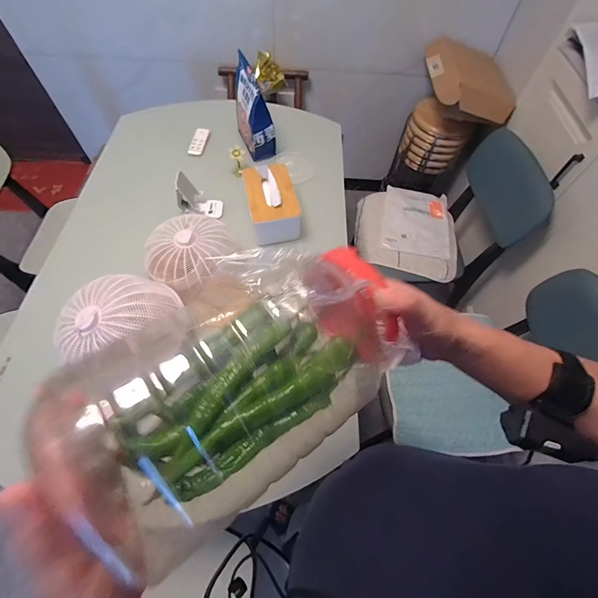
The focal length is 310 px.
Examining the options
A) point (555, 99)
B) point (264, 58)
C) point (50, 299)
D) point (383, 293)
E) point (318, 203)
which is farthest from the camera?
point (264, 58)

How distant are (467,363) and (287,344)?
192mm

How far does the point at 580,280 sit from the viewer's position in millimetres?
809

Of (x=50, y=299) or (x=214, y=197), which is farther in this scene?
(x=214, y=197)

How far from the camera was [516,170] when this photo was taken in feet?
3.07

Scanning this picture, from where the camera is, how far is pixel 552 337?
2.821ft

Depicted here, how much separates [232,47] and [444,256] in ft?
4.67

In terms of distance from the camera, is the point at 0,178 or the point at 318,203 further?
the point at 0,178

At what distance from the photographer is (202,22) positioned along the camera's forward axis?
4.922ft

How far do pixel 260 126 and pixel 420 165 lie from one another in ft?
3.18

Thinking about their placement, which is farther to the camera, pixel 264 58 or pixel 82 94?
pixel 82 94

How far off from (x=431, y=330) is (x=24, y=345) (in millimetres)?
879

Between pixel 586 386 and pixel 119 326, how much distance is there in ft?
2.18

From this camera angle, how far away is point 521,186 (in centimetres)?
93.6

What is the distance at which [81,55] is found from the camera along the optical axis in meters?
1.59

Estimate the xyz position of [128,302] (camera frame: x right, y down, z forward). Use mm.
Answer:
(-319, 7, 586)

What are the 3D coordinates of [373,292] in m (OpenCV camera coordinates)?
(0.063, -0.005, 0.262)

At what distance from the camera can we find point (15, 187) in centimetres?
125.2

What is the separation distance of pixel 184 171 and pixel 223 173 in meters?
0.12

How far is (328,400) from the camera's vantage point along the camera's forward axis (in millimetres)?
303

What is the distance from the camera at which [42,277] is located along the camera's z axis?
0.78m

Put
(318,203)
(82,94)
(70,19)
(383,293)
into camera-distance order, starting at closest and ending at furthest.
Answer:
1. (383,293)
2. (318,203)
3. (70,19)
4. (82,94)

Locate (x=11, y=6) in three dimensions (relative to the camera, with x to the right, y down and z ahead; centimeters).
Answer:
(-129.2, -131.4, 140.2)
